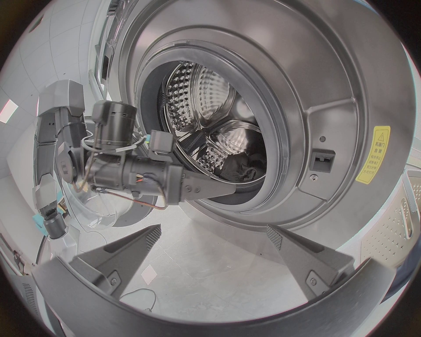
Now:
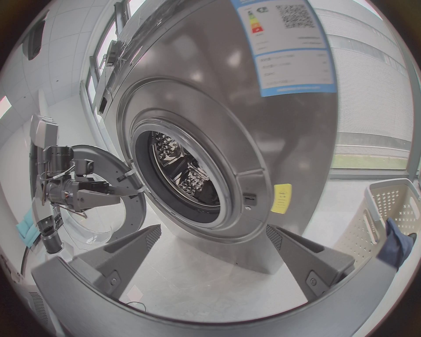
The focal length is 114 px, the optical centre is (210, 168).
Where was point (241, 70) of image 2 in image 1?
out of view
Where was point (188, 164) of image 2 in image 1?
[206, 139]
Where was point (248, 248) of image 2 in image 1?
hidden
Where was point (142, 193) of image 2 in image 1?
hidden
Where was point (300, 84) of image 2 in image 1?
out of view
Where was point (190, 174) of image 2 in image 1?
[208, 149]
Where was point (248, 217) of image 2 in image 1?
[307, 193]
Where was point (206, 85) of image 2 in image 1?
out of view
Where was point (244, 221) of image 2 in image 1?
[296, 201]
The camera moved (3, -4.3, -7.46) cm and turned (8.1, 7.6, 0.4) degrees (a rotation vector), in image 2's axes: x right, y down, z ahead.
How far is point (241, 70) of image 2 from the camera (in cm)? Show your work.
In image 1: out of view, so can't triangulate
Depth by eye ≈ 7.7 cm
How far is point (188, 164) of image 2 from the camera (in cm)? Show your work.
In image 1: (206, 139)
Lens distortion: small
Without the rotation = (206, 139) rotated by (-8.1, -7.6, -0.4) degrees = (191, 156)
Shift in y = 156 - 164 = -8 px, too small to triangulate
Depth by eye ≈ 61.7 cm
